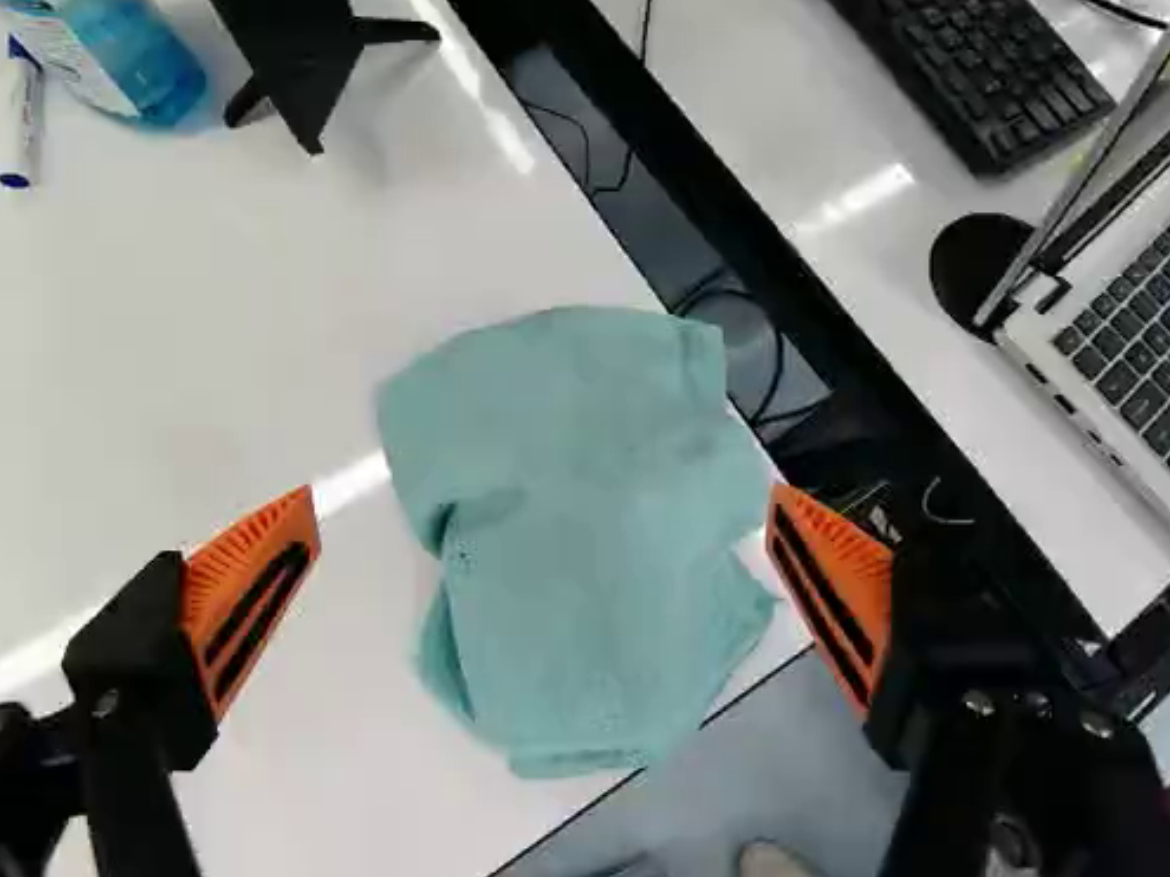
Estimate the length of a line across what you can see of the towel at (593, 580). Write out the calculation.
Physical size ≈ 23.0 cm
Edge pixels: (550, 312), (623, 765)
Apparent size = √((623 − 550)² + (765 − 312)²) = 459 px
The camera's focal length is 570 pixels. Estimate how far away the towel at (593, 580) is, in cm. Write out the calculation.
Distance from the camera = focal length × physical size / apparent size = 570 × 23.0 / 459 = 28.6 cm
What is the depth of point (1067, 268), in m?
0.331
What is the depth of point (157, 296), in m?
0.343
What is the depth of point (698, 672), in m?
0.277
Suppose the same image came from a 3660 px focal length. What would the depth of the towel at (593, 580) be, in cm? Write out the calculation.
Distance from the camera = focal length × physical size / apparent size = 3660 × 23.0 / 459 = 183.4 cm
